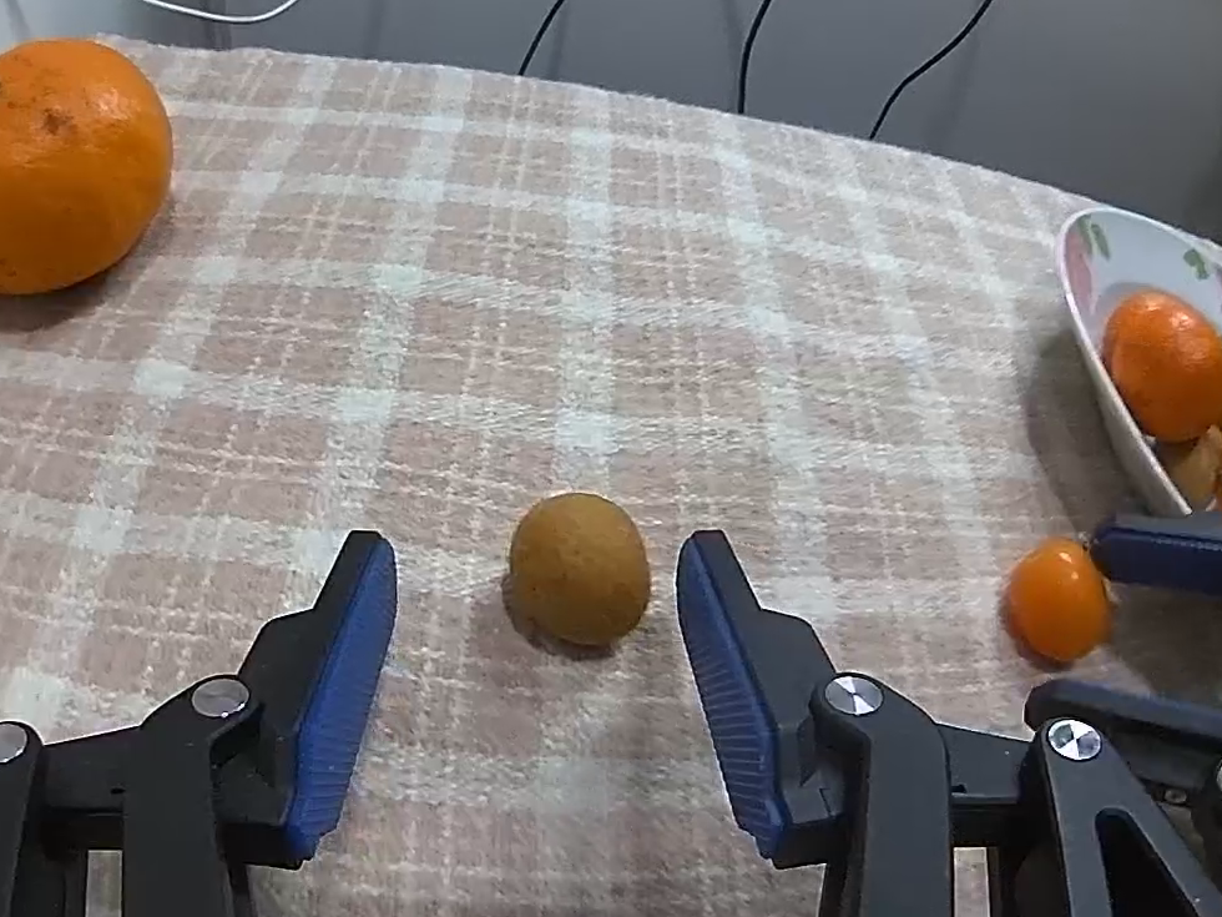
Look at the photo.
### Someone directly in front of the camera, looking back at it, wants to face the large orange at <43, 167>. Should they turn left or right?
right

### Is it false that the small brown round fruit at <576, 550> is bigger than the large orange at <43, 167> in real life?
yes

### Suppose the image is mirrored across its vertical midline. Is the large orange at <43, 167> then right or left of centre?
right

